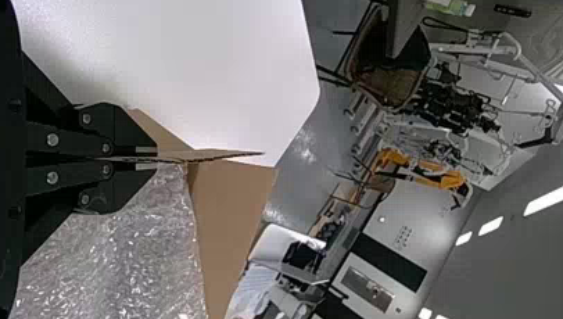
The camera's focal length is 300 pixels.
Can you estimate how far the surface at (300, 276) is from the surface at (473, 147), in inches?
234.6

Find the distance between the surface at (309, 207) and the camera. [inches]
156.9

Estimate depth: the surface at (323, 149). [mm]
3407

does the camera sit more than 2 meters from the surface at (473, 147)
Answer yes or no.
yes

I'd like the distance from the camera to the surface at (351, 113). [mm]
3348

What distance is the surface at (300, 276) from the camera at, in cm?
106.4

